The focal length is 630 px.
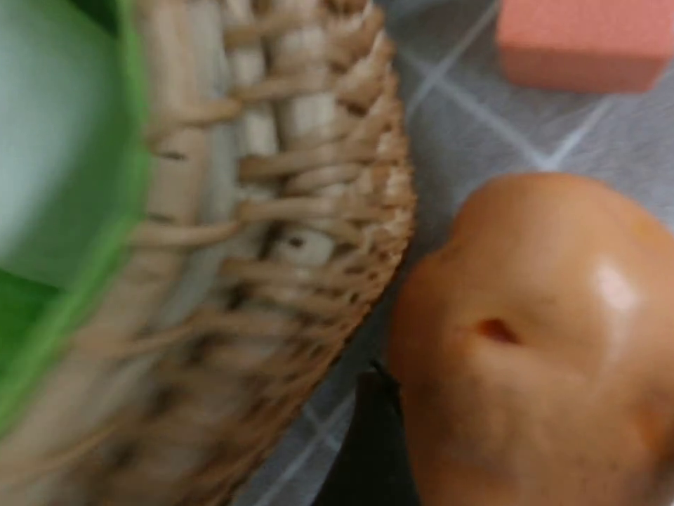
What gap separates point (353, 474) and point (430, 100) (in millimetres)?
111

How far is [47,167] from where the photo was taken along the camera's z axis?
0.127 metres

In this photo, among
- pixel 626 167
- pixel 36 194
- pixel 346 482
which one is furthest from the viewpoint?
pixel 626 167

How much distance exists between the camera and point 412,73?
0.166m

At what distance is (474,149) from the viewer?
0.163 metres

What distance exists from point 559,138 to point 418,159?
3.4 centimetres

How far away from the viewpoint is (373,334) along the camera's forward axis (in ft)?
0.559

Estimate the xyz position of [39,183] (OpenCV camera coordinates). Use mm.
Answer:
(-60, -14, 127)

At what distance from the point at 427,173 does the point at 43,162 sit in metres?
0.091

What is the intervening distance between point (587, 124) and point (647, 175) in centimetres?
1.8

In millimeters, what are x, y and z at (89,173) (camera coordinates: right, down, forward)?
(-52, -17, 132)

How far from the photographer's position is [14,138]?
121mm

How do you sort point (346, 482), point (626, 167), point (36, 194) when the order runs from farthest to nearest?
1. point (626, 167)
2. point (36, 194)
3. point (346, 482)

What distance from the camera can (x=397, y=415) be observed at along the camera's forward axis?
0.311ft

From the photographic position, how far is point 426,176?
0.165 metres

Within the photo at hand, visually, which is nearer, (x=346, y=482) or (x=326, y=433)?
(x=346, y=482)

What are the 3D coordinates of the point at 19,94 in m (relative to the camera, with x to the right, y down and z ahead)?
(-0.061, -0.030, 0.120)

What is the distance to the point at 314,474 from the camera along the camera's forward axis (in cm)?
17.4

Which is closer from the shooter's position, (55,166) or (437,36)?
(55,166)

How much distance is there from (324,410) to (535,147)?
0.287ft

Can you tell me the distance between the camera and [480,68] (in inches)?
6.38

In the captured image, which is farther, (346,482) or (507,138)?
(507,138)

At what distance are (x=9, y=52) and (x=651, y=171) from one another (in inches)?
5.57
